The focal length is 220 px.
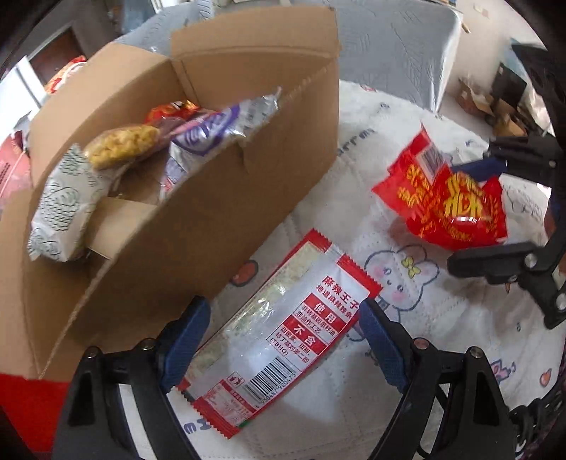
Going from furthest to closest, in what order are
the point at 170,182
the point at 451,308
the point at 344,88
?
the point at 344,88 > the point at 170,182 > the point at 451,308

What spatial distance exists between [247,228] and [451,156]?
7.79 inches

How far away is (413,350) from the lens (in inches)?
2.55

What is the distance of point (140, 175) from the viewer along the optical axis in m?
0.184

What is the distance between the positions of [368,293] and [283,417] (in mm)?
92

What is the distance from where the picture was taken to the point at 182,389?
0.101 metres

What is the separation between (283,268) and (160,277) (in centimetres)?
7.4

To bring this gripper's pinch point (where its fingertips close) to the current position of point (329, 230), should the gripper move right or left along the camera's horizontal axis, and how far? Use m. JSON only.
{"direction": "right", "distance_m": 0.031}

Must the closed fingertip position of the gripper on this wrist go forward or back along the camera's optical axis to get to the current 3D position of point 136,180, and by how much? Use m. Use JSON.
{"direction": "forward", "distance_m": 0.052}

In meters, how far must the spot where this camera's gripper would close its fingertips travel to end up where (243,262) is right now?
0.032

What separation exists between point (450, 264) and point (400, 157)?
65 mm

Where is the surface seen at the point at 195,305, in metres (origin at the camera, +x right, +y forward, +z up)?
(-0.044, 0.100, -0.033)

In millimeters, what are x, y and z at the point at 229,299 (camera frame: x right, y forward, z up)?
(-33, 130, -37)

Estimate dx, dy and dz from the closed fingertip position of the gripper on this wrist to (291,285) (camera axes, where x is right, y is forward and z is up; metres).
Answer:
(0.006, -0.007, 0.008)

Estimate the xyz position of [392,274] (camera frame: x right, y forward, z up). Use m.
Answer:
(0.069, 0.123, -0.022)

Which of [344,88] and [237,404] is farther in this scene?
[344,88]

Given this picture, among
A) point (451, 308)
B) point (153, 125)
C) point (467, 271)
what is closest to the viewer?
point (467, 271)

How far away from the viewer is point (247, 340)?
0.368 ft

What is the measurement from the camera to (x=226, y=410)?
96 mm

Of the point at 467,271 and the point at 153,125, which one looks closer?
the point at 467,271

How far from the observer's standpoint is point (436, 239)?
9.4cm

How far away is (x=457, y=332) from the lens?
9.9cm

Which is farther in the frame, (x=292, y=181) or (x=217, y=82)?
(x=217, y=82)

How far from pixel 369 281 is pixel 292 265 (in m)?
0.048

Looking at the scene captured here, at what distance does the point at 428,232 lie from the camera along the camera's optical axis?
0.095 meters

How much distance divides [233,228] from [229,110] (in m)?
0.088

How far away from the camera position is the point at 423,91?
1.167 ft
